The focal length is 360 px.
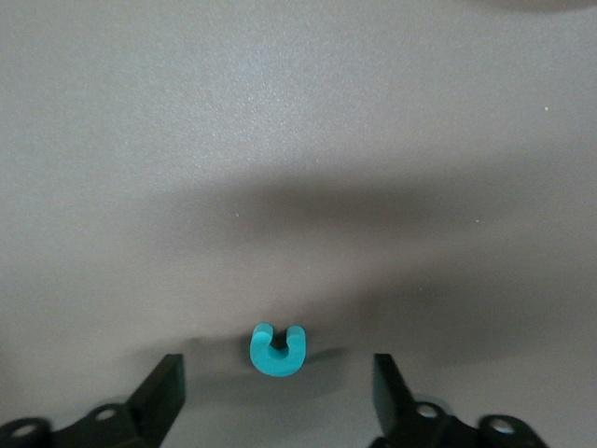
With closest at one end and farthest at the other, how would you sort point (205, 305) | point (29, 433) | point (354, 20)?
point (29, 433) → point (354, 20) → point (205, 305)

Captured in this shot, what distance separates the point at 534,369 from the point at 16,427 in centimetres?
19.8

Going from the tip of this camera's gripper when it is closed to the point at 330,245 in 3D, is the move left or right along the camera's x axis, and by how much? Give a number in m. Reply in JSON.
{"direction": "right", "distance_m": 0.023}

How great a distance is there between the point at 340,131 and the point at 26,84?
0.410 ft

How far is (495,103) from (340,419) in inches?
6.11

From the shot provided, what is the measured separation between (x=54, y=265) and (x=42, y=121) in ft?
0.198

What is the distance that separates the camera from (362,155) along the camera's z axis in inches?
5.75

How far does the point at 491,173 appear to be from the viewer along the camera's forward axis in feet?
0.483

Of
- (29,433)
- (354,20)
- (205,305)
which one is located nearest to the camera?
(29,433)

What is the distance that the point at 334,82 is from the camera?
0.460 feet

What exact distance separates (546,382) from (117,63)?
23.2cm

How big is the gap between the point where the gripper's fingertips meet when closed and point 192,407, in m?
0.048

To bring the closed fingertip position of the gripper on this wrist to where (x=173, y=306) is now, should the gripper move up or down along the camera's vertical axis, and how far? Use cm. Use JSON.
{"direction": "up", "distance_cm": 2.7}

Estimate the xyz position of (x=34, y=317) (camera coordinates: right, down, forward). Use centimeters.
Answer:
(-12.0, 4.0, 16.1)

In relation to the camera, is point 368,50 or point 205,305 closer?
point 368,50

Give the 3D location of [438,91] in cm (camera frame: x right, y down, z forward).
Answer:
(5.4, -5.3, 14.1)

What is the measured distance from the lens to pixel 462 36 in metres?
0.137

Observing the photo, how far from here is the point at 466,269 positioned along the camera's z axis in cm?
15.6

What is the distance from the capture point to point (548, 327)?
0.161 metres

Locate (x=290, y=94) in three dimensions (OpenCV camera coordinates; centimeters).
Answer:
(-0.4, -5.2, 14.1)

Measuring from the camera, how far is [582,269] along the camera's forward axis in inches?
6.12

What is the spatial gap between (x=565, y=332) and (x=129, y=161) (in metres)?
0.204

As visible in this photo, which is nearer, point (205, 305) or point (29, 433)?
point (29, 433)

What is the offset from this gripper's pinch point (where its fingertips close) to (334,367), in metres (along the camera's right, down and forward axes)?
(0.025, 0.002, 0.001)

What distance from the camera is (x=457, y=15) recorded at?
0.135 metres

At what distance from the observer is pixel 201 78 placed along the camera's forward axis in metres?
0.140

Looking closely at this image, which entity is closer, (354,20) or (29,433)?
(29,433)
